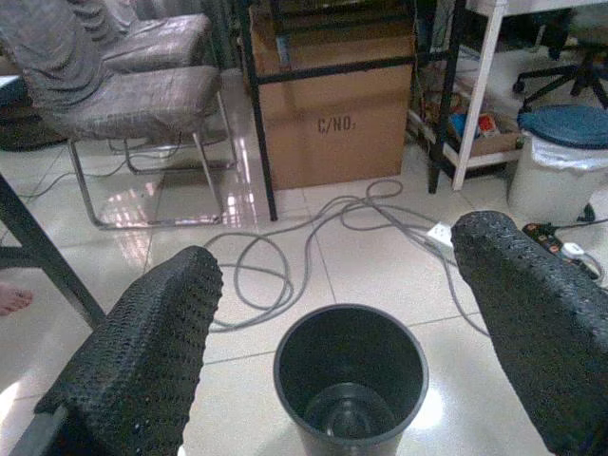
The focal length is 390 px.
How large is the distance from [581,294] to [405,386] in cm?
71.1

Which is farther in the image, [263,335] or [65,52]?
[65,52]

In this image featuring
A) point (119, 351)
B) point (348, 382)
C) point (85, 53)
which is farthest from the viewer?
point (85, 53)

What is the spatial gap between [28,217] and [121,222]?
851mm

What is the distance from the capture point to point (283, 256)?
1.198m

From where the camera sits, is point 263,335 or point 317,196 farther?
point 317,196

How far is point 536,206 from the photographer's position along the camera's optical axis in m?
1.195

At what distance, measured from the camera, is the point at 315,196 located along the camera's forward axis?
1.415 meters

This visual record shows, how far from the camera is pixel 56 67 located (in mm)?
1133

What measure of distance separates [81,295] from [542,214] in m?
1.246

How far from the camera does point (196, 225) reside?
4.362 ft

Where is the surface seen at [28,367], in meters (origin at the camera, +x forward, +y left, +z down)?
(0.962, 0.693, 0.347)

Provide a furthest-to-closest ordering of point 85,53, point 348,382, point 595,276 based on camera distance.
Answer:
point 85,53 > point 595,276 > point 348,382

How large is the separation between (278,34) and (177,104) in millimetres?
345

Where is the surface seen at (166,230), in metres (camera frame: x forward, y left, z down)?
(1.321, 0.477, 0.009)

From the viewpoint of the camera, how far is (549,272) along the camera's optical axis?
0.214ft

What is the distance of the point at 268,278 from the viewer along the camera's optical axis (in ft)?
3.712

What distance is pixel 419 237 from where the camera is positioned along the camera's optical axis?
122.0cm

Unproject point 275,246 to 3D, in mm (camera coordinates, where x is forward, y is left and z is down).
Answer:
(1229, 100, 60)

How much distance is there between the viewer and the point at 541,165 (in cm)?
111.3

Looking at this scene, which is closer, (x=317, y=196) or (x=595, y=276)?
(x=595, y=276)

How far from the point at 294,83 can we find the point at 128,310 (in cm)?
123.7

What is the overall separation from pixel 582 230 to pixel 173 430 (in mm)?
1424
